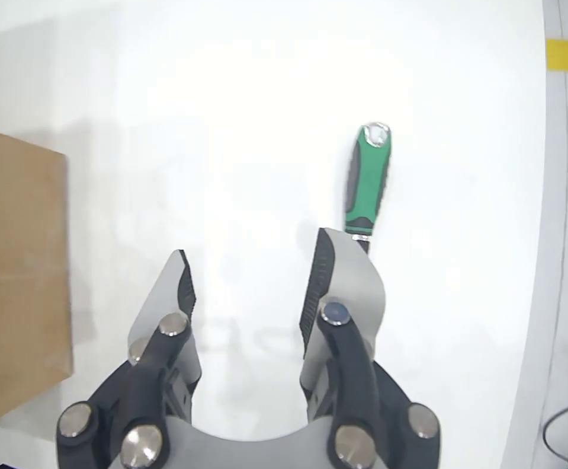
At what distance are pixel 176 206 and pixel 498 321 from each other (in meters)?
0.293

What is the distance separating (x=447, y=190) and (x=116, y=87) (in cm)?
31.4

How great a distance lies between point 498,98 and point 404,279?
16.5cm

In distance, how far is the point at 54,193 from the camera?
0.258 meters

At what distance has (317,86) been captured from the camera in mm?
244

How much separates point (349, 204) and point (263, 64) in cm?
14.5

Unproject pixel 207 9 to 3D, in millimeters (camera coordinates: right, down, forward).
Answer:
(-70, -205, 250)

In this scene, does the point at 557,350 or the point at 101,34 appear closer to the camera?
the point at 101,34

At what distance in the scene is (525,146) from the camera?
0.762ft

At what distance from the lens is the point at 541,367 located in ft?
2.540

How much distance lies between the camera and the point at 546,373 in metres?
0.772

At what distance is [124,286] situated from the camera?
26.8cm

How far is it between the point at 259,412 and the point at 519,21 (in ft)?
1.320

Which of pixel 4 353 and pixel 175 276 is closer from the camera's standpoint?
pixel 175 276

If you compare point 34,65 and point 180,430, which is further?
point 34,65

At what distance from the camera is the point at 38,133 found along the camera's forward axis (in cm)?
27.3

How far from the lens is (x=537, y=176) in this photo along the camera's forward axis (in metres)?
0.232

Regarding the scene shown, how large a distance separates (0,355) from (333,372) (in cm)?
29.2

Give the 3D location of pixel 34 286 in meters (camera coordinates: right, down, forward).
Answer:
(-0.231, 0.049, 0.240)

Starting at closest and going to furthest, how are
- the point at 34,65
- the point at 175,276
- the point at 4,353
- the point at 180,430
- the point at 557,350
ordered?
the point at 180,430 → the point at 175,276 → the point at 4,353 → the point at 34,65 → the point at 557,350

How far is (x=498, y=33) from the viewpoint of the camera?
23.1 cm

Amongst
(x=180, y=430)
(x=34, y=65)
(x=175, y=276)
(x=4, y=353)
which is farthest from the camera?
(x=34, y=65)

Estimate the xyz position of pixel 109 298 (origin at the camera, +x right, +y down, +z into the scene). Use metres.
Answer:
(-0.176, 0.066, 0.270)
